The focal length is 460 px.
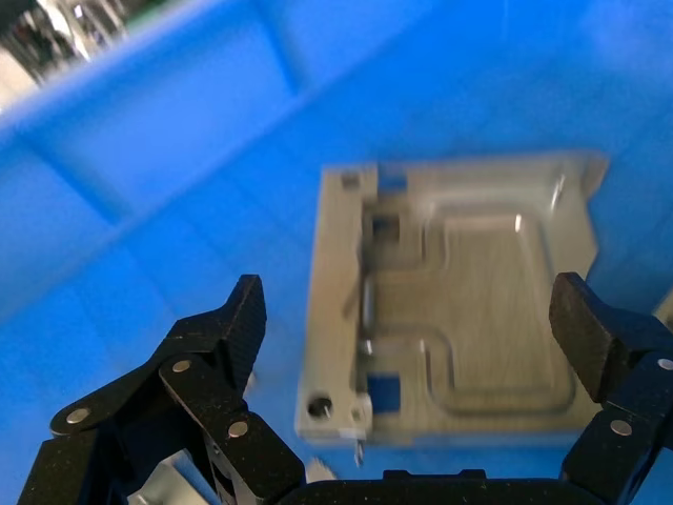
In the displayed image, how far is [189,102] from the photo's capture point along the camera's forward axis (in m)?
0.41

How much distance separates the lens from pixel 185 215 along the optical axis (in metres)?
0.43

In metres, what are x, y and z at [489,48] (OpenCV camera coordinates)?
(0.157, -0.209, 0.457)

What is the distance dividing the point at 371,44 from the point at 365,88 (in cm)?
5.7

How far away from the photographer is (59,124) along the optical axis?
0.37 meters

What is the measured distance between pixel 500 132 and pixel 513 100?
44 millimetres

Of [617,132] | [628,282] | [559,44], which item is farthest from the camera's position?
[559,44]

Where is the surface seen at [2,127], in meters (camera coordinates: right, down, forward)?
(-0.241, -0.090, 0.351)

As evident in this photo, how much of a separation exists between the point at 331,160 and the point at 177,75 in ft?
0.48

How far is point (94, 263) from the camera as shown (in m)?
0.42

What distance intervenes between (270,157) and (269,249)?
0.11 metres

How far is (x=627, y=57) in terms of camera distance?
40.3 cm

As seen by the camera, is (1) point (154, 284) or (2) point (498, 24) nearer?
(1) point (154, 284)

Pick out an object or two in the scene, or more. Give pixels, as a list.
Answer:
- tray [464,306]

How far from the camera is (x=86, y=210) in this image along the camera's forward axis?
410mm

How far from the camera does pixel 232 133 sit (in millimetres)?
452

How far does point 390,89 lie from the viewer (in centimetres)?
45.7

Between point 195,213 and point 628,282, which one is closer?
point 628,282
